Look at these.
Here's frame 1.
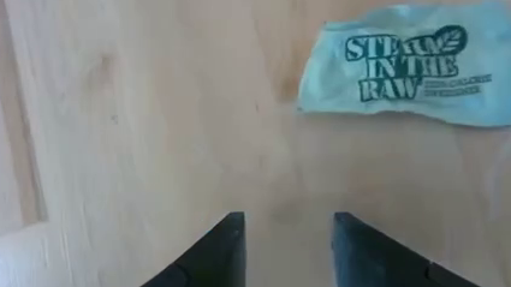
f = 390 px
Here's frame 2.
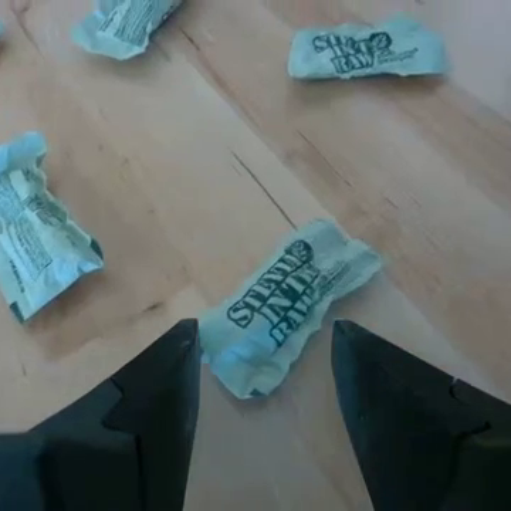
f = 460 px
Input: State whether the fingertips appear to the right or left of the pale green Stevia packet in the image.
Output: right
